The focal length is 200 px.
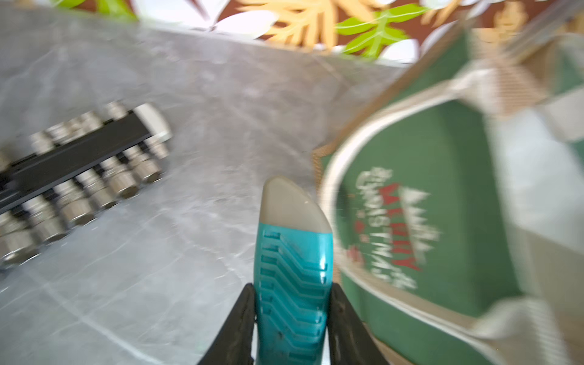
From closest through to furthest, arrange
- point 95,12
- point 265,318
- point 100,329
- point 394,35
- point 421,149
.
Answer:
point 265,318 < point 421,149 < point 100,329 < point 95,12 < point 394,35

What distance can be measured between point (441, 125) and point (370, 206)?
0.105 metres

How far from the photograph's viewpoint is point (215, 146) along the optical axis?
0.301 metres

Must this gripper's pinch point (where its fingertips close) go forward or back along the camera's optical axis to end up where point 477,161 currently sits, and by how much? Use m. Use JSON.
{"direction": "forward", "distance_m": 0.030}

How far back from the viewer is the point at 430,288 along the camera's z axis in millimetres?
160

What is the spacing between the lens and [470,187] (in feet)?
0.423

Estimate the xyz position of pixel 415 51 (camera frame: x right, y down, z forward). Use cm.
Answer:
(31.1, -30.1, 51.0)

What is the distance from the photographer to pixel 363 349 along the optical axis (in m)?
0.060

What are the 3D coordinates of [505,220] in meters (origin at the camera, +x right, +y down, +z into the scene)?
(0.114, 0.020, 0.109)

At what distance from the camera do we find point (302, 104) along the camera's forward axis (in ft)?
1.225

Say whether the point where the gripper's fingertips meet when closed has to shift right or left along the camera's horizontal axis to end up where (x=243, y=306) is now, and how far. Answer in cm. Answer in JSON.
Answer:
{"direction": "left", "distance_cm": 1.8}

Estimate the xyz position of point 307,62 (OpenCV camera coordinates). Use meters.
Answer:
(0.035, -0.221, 0.409)

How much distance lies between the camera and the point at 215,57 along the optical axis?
34.7 cm

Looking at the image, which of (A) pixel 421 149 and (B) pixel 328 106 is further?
(B) pixel 328 106

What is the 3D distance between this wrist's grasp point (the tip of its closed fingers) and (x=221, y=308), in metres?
0.194

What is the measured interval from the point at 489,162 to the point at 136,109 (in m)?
0.359

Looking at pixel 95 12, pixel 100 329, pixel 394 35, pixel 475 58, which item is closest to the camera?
pixel 475 58

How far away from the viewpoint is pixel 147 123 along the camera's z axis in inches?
10.44

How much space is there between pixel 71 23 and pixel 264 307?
1.477ft

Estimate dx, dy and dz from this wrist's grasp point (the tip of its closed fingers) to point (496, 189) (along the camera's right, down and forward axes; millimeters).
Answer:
(115, -46, 19)

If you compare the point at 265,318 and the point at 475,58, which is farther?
the point at 475,58

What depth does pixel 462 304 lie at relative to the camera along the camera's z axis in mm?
134

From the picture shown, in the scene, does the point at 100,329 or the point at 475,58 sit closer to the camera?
the point at 475,58

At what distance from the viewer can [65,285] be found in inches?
8.20

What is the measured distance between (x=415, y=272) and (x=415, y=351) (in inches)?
2.49

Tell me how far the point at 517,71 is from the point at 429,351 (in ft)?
0.679

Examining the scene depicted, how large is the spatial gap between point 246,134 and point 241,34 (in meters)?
0.210
